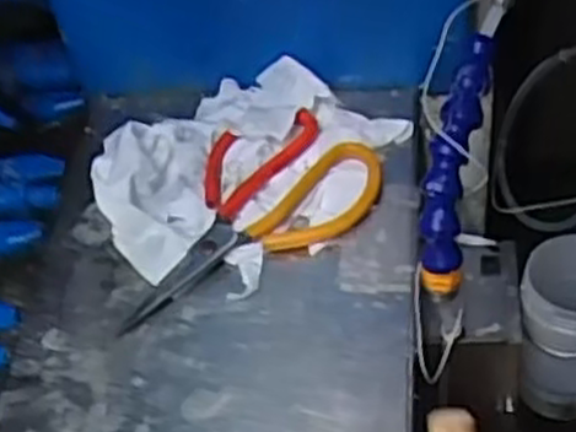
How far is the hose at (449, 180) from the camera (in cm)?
53.7
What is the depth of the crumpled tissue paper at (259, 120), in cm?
60.8
